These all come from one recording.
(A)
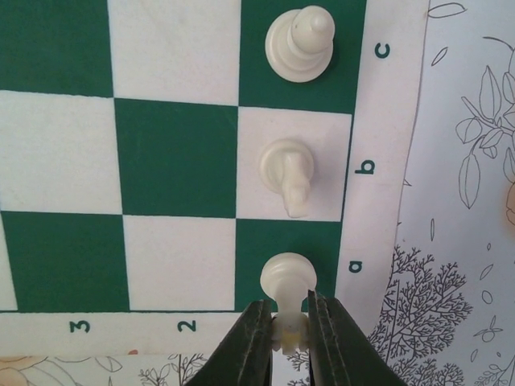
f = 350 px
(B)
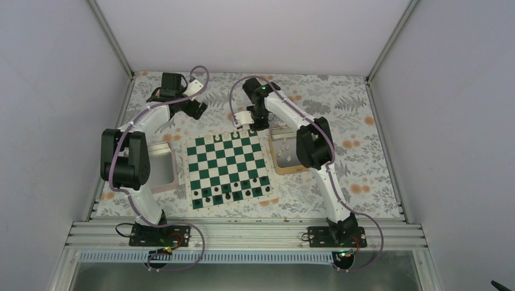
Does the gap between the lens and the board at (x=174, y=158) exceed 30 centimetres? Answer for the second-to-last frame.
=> No
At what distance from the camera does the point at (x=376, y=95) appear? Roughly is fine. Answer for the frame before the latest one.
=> 11 centimetres
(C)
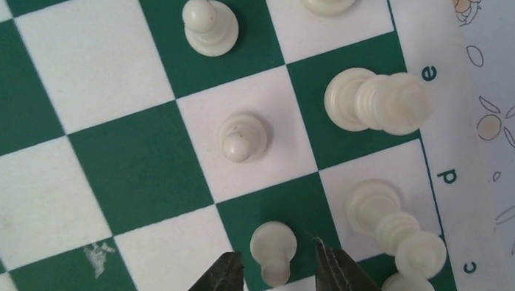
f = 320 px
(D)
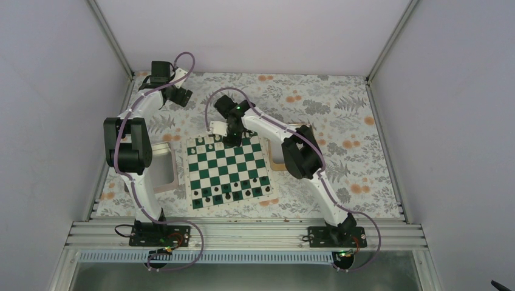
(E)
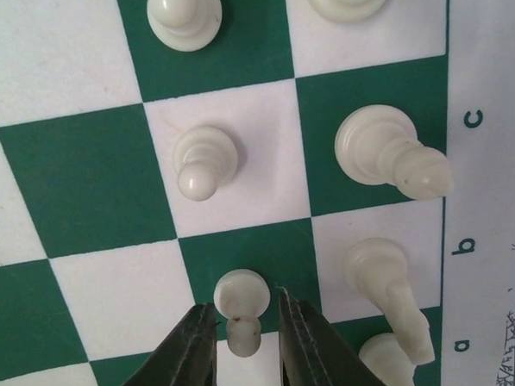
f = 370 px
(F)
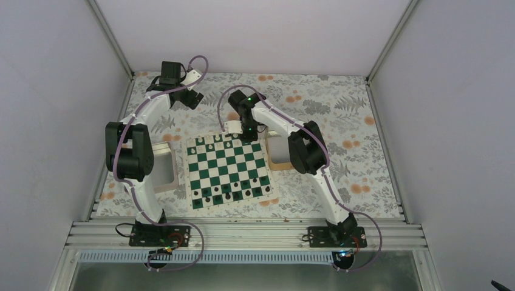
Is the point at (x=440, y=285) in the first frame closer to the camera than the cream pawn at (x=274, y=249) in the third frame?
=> No
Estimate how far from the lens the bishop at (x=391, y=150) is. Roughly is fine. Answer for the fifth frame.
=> 8 centimetres
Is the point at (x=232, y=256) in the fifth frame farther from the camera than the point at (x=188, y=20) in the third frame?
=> Yes
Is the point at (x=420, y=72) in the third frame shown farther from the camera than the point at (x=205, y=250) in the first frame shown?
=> No
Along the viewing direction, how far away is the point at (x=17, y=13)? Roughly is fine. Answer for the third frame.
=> 10 centimetres
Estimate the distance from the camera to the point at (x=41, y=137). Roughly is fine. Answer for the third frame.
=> 11 centimetres
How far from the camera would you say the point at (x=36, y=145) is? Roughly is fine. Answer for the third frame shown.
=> 11 centimetres
